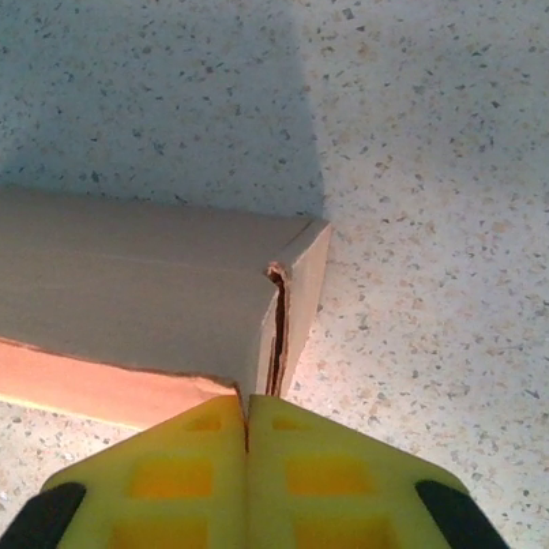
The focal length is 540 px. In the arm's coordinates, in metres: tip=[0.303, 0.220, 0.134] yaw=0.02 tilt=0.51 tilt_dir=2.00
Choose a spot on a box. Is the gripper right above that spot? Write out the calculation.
Box: pixel (49, 270)
Where the gripper would land: (313, 315)
Error right in the image ≈ -0.052 m
Error up in the image ≈ 0.025 m
Image right, in the arm's axes = (cos(yaw), sin(yaw)) = (cos(0.02), sin(0.02)) = (1.000, 0.020)
Image up, in the arm's axes = (-sin(yaw), cos(yaw)) = (-0.020, 1.000)
Move = error right × image right + error up × image up = -0.052 × (1.000, 0.020) + 0.025 × (-0.020, 1.000) = (-0.052, 0.024) m
Target = tip + move = (0.303, 0.220) + (-0.052, 0.024) = (0.251, 0.244) m
Distance to move = √((-0.052)² + 0.024²) = 0.057 m
Lined up (within 0.02 m)? 0.057 ≥ 0.02, so no
